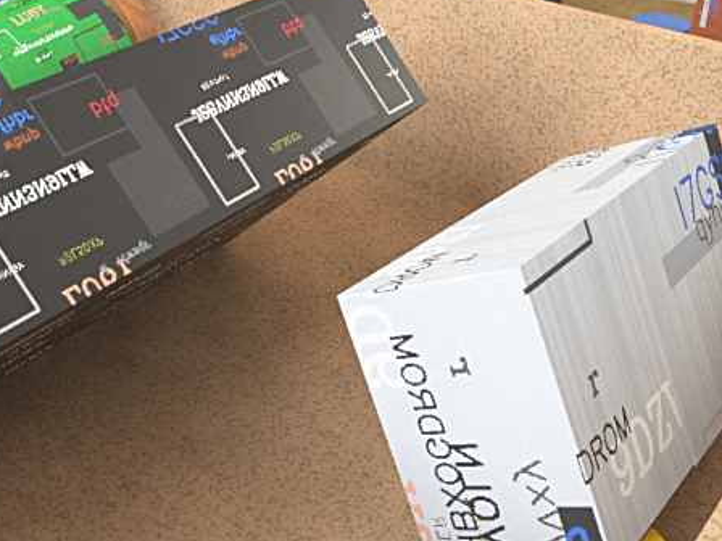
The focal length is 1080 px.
Question: Checking: how far is the box at (566, 355) from my camera right now in cm? Number only.
Answer: 29.9

Question: What's the distance to the point at (260, 28) from the camera position in cm? Number only.
Answer: 38.6

Question: Compared with the point at (484, 506), is the point at (78, 516) closer to the camera? Write 1 for yes and 0 for no.
Answer: 0

Question: Which one's further back, the point at (100, 454) or the point at (589, 218)?
Answer: point at (100, 454)

Question: If you measured straight from the point at (589, 218) to the box at (566, 355) with a ruler, what would you get in cm? Number only.
Answer: 4.6

Question: Distance from the point at (260, 28) to the point at (490, 232) in cm? Number only.
Answer: 11.5

Question: Is the point at (697, 173) nearer than 21 centimetres to the camera or not? Write 1 for yes and 0 for no.
Answer: 0

Question: What's the camera depth reading for the point at (490, 232) in cm? Number only.
Answer: 34.6

